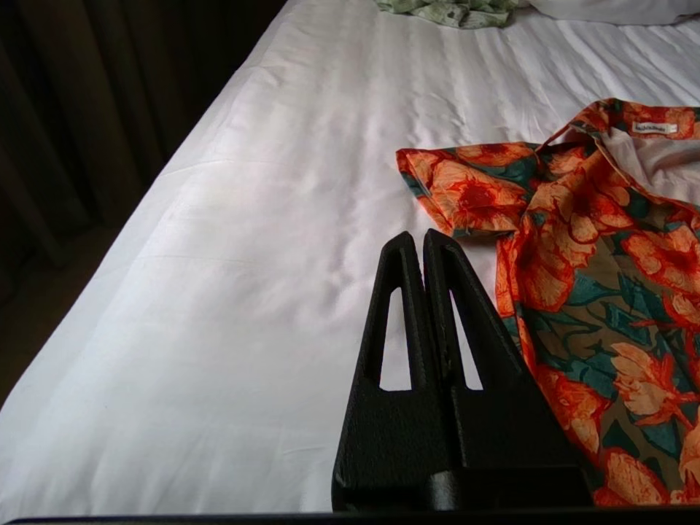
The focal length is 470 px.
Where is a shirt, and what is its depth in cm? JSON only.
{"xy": [666, 224], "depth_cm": 49.7}
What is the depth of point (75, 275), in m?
1.194
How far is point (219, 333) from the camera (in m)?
0.317
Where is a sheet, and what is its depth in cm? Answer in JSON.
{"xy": [170, 416], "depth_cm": 26.9}
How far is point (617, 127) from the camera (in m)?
0.646
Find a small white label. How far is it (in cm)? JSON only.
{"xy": [666, 128], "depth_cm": 64.6}
